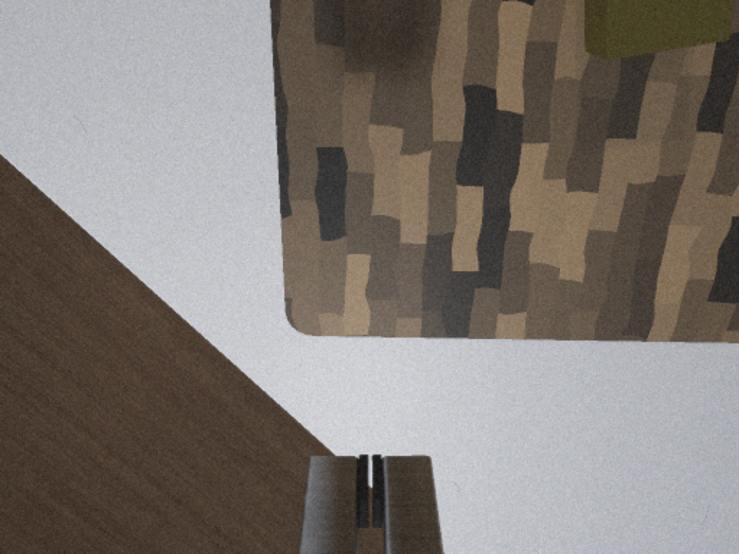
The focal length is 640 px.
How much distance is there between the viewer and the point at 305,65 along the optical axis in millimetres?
230

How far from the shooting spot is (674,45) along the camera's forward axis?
0.666 feet

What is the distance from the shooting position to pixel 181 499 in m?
1.363

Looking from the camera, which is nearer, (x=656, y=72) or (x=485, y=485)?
(x=656, y=72)

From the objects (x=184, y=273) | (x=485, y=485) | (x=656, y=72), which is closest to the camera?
(x=656, y=72)

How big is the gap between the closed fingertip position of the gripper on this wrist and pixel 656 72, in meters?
0.172

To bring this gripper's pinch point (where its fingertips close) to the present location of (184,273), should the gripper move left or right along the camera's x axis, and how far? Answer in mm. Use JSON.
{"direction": "left", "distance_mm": 77}

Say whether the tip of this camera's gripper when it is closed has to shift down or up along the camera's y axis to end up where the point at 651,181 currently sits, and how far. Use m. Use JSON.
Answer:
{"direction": "up", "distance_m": 0.087}

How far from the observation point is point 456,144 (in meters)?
0.241

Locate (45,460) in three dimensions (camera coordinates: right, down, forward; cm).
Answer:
(-66.8, 38.0, 132.0)

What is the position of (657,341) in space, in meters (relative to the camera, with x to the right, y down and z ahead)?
(0.125, 0.028, 0.278)

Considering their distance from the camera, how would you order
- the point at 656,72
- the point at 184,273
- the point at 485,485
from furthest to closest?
the point at 485,485, the point at 184,273, the point at 656,72

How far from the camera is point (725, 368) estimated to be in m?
0.285

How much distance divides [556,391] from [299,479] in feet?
3.717

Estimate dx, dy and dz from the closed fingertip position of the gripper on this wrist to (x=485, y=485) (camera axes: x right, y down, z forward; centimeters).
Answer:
(5.7, 5.3, 14.9)

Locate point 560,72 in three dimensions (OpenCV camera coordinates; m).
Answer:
(0.069, -0.073, 0.230)

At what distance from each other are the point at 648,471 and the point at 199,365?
1.017 metres

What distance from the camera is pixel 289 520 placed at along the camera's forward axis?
138.6 cm

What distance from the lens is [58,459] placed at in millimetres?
1318

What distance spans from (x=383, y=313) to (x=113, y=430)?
1174mm

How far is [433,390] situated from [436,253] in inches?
2.69

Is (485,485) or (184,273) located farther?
(485,485)

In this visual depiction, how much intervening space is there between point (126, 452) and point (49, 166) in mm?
1194

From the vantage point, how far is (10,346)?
3.942 feet

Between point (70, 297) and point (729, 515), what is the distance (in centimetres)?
110.5

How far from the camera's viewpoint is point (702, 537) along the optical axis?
329mm
